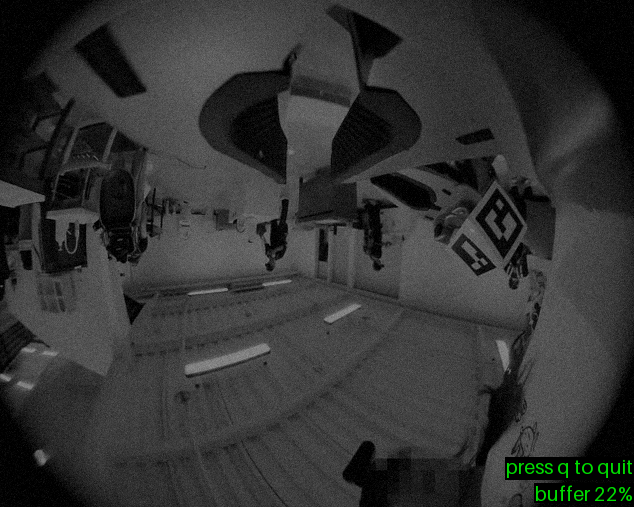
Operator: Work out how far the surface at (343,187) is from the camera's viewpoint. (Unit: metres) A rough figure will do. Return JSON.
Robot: {"result_m": 1.8}
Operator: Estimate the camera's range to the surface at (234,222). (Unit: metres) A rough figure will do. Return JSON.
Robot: {"result_m": 3.2}
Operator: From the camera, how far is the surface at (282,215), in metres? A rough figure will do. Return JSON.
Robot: {"result_m": 3.3}
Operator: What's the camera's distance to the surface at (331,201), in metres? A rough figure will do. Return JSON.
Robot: {"result_m": 1.7}
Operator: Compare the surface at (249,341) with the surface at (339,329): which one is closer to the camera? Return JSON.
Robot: {"result": "surface at (249,341)"}
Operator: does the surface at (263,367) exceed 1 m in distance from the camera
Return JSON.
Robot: {"result": true}
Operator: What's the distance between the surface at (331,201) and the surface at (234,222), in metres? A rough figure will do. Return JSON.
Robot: {"result_m": 2.5}
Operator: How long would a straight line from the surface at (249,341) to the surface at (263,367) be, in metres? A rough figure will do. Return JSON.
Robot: {"result_m": 0.8}
